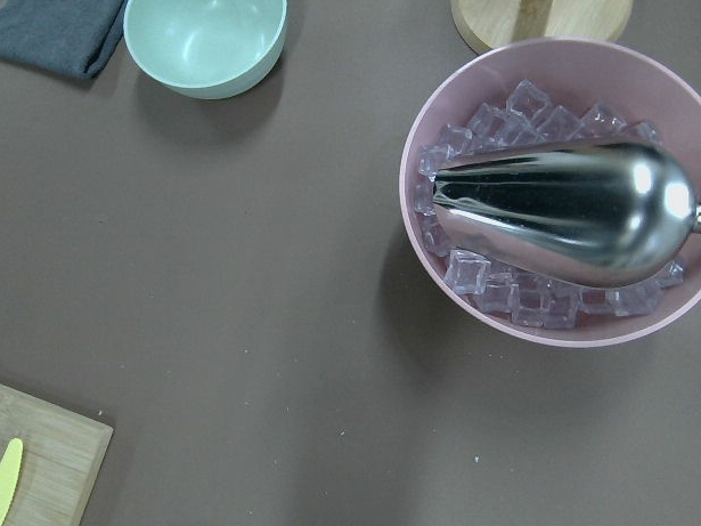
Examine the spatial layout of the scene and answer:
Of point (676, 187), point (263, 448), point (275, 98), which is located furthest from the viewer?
point (275, 98)

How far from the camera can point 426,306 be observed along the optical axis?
40.5cm

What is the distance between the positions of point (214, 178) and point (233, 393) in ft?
0.585

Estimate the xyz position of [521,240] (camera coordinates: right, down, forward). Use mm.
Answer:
(104, -14, 320)

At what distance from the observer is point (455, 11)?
453 mm

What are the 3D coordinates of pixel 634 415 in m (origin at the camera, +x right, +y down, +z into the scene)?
(0.202, 0.109, 0.373)

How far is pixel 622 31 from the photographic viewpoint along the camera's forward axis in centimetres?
43.4

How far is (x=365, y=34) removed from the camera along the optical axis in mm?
462

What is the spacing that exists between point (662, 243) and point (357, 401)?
230mm

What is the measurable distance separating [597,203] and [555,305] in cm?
7.8

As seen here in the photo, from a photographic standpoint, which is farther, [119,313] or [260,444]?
[119,313]

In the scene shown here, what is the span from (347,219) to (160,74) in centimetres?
19.8

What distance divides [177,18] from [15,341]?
30.8 centimetres

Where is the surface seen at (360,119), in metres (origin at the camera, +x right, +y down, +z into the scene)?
(0.009, -0.122, 0.445)

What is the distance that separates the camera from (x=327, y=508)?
1.256ft

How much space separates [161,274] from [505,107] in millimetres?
298

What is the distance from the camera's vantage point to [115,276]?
440 millimetres

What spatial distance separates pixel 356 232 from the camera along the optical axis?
424mm

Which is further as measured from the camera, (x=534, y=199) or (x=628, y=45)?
(x=628, y=45)

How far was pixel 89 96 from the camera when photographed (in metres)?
0.481

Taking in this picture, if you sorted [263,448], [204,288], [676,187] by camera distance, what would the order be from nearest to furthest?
[676,187] < [263,448] < [204,288]

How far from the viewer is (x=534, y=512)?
367 mm

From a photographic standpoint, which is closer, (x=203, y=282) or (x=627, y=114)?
(x=627, y=114)
